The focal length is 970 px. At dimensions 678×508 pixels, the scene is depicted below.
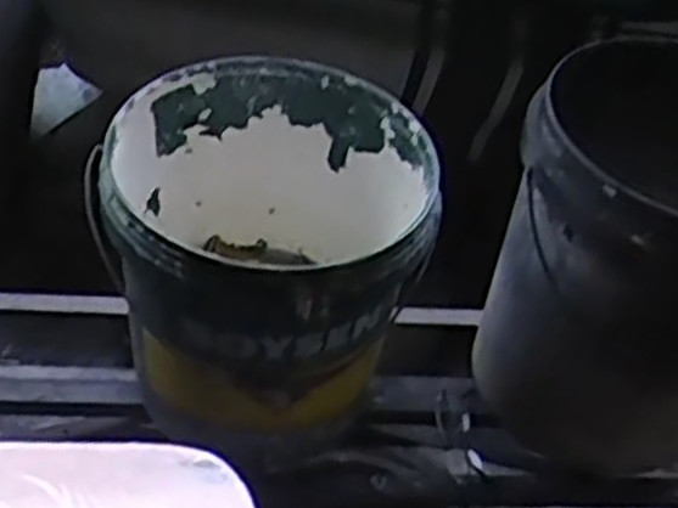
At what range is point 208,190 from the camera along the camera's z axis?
40.56 inches

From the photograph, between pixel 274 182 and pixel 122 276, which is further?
pixel 274 182

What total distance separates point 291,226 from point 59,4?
0.775m

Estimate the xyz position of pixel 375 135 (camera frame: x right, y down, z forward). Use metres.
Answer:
(0.035, -0.114, 0.930)

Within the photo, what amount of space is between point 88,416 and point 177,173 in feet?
0.935

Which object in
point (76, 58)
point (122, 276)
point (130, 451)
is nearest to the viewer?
point (130, 451)

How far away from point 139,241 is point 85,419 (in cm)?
34.6

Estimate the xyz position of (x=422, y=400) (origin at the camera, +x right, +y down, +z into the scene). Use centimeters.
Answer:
(9.1, 15.9, 105.4)

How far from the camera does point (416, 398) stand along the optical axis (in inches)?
41.56

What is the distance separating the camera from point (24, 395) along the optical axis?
40.89 inches

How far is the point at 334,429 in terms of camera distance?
985mm

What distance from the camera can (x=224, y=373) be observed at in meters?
0.868

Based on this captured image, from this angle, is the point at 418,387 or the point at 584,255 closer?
the point at 584,255

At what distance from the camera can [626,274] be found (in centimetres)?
82.1

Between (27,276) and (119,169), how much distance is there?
0.688 metres

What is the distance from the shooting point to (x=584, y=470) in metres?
1.037

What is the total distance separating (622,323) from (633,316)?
19mm

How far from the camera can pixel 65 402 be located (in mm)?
1034

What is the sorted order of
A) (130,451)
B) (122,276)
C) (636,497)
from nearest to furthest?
1. (130,451)
2. (122,276)
3. (636,497)

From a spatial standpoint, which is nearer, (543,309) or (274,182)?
(543,309)

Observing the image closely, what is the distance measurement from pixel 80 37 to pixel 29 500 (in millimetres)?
1231

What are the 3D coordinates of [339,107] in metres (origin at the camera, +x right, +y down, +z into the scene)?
(0.000, -0.144, 0.946)

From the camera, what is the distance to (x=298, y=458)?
3.268ft
